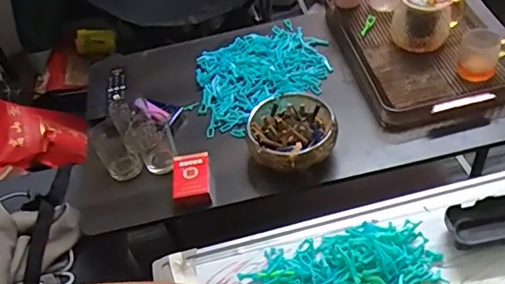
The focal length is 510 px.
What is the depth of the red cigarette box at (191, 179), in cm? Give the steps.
Endpoints: (191, 153), (191, 205)
Actual span ≈ 8.1 cm
Apparent span = 205 - 153 = 52 px
Distance from the camera = focal length × actual span / apparent span = 510 × 8.1 / 52 = 79.4 cm
